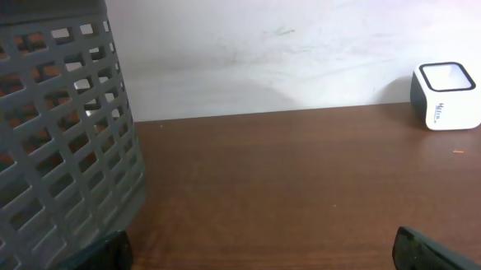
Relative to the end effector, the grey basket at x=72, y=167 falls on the left.
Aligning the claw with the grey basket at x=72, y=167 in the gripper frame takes 18.1 centimeters left and 5.3 centimeters down.
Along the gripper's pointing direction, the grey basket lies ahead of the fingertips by 14.4 centimeters.
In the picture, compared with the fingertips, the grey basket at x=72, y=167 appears higher.
